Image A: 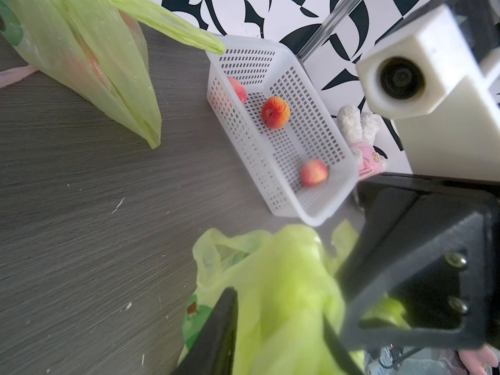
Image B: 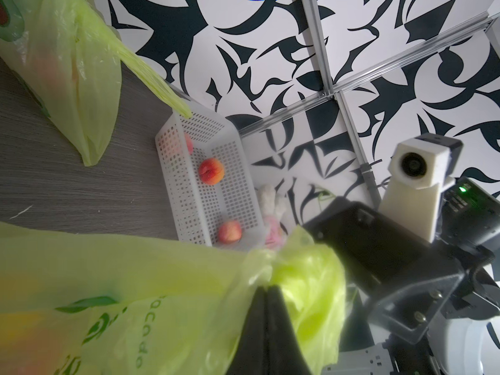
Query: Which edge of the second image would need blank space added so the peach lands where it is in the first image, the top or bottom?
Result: Bottom.
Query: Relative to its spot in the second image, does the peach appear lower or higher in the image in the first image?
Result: Higher.
